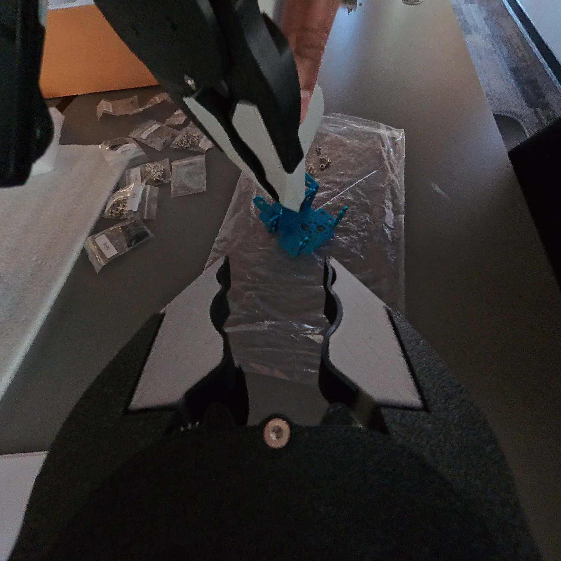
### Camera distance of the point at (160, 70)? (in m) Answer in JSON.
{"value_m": 0.113}

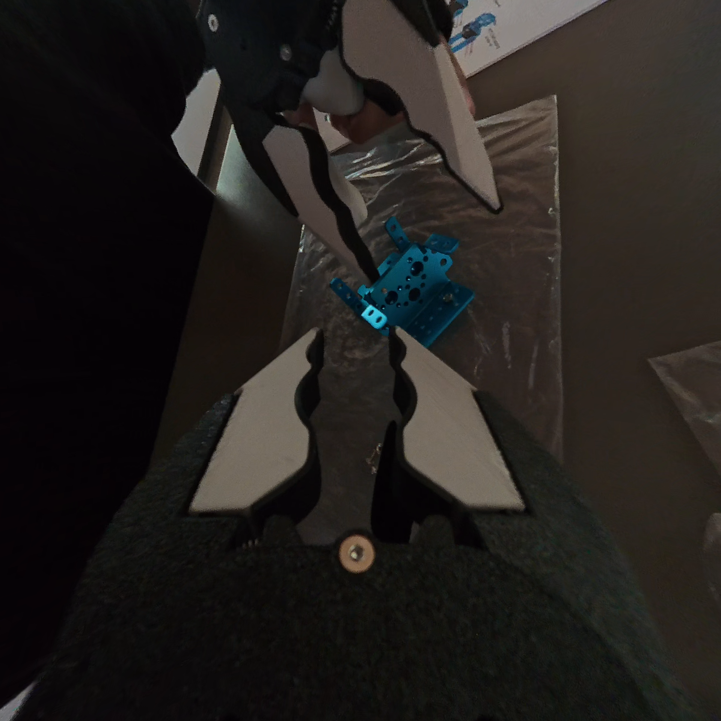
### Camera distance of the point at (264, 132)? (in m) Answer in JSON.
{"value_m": 0.159}

